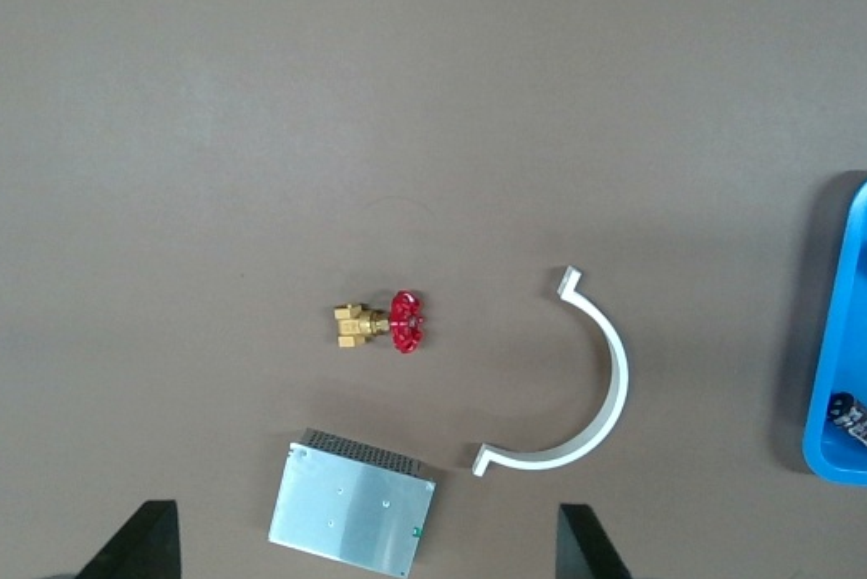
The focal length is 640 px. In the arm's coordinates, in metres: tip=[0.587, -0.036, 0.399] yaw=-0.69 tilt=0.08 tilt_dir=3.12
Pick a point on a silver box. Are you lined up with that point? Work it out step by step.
Silver box: pixel (350, 508)
Spot straight below the gripper: (424, 304)
Error right in the picture ~ -0.065 m
Error up in the picture ~ -0.174 m
Picture right, in the arm's axes = (cos(yaw), sin(yaw)) = (cos(-0.69), sin(-0.69)) = (0.771, -0.637)
Picture up, in the arm's axes = (-sin(yaw), cos(yaw)) = (0.637, 0.771)
Move = error right * picture right + error up * picture up = -0.065 * (0.771, -0.637) + (-0.174) * (0.637, 0.771) = (-0.161, -0.093) m
Target = tip + move = (0.587, -0.036) + (-0.161, -0.093) = (0.426, -0.129) m
Distance to move = sqrt((-0.161)**2 + (-0.093)**2) = 0.186 m
Lined up (within 0.02 m)? 0.186 >= 0.02, so no
